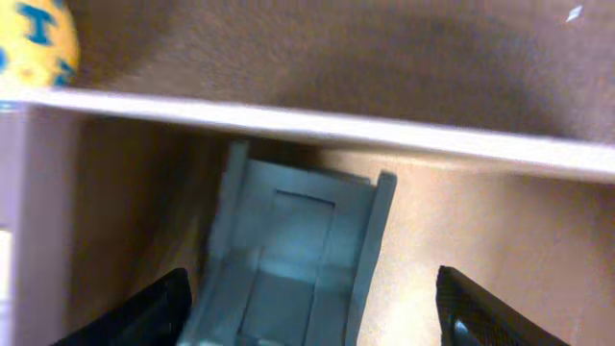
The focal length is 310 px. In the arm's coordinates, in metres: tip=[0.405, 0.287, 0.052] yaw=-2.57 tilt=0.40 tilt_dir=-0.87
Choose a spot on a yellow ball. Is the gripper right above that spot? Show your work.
Yellow ball: at (39, 46)
Where the gripper would land: (304, 286)
Offset right in the picture ≈ -0.104 m
Offset up in the picture ≈ 0.081 m
Picture right, in the arm's axes = (cos(yaw), sin(yaw)) = (cos(-2.57), sin(-2.57)) = (-0.841, -0.541)
Picture up, in the arm's axes = (-sin(yaw), cos(yaw)) = (0.541, -0.841)
Move = offset right · picture right + offset up · picture up = -0.104 · (-0.841, -0.541) + 0.081 · (0.541, -0.841) = (0.131, -0.012) m
Target = tip + move = (0.405, 0.287) + (0.131, -0.012) = (0.536, 0.275) m
Length of the move = √(0.131² + (-0.012)²) = 0.132 m
Lined up (within 0.02 m)? 0.132 ≥ 0.02, so no
